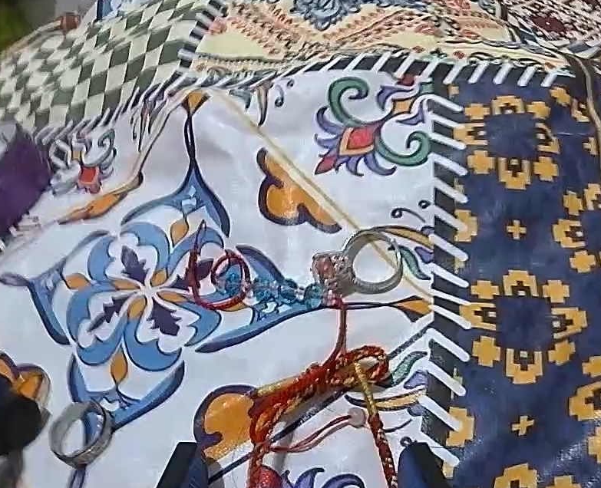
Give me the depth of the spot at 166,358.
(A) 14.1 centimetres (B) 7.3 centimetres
A
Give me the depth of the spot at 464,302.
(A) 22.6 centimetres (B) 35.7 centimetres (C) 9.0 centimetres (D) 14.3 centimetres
D
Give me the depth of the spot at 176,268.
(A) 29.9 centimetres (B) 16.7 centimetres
B
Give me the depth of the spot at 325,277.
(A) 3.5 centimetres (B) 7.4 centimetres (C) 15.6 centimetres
C
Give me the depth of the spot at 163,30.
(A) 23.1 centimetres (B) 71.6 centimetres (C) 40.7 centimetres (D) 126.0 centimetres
A
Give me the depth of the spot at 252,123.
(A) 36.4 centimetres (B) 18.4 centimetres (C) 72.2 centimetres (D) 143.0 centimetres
B
